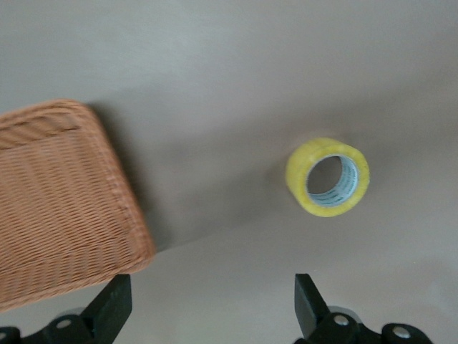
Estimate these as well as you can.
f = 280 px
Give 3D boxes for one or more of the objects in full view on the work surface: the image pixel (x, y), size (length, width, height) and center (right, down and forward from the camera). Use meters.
1. yellow tape roll: [353, 183]; [0.114, 0.109, 0.043]; [0.143, 0.006, 0.410] m

